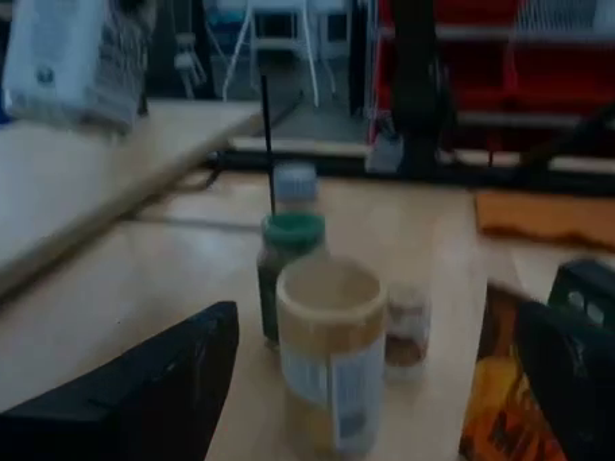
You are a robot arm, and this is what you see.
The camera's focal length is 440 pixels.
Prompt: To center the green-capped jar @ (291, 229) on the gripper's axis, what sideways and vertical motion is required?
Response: left 0.043 m; down 0.035 m

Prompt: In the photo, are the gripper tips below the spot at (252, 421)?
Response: no

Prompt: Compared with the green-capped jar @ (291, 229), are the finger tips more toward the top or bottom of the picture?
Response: bottom

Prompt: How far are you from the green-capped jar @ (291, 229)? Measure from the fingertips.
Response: 0.198 m

